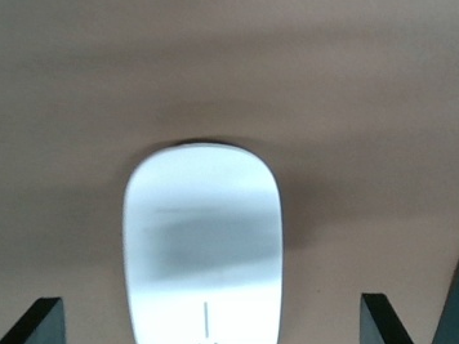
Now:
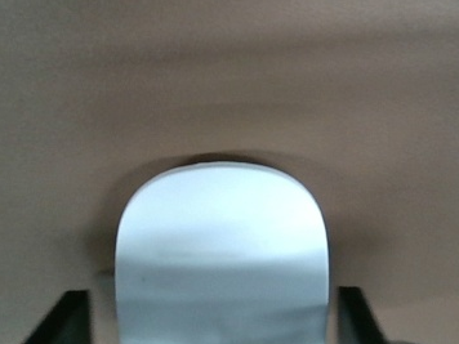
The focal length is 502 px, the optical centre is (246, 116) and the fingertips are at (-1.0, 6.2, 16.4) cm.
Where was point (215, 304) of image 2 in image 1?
[198, 248]
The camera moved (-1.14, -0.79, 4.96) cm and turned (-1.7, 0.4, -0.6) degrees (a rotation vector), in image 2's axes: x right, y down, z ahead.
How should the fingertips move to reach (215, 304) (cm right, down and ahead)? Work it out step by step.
Match in image 1: (198, 248)
Lens distortion: small
Corrected for the turn = (198, 248) rotated by (1.7, -0.4, 0.6) degrees = (194, 232)
Shift in y = 232 − 304 = -72 px
Pixels from centre = 232 − 116 = 116 px
Depth = (focal length × move down − pixels from centre × move ahead) / shift = (502 × (-0.79) − 116 × 4.96) / (-72) = (-396.58 − 575.36) / (-72) = -971.94 / (-72) = 13.5 cm
Right of the camera = (x − centre x) × depth / focal length = (215 − 246) × 13.5 / 502 = -0.8 cm
Down from the camera = (y − centre y) × depth / focal length = (304 − 116) × 13.5 / 502 = 5.1 cm
Offset = (right, down, depth) − fingertips = (-0.8, 5.1, 13.5) − (-1.0, 6.2, 16.4) = (0.2, -1.1, -2.9) cm
Would closing now pinch that exact spot? maybe
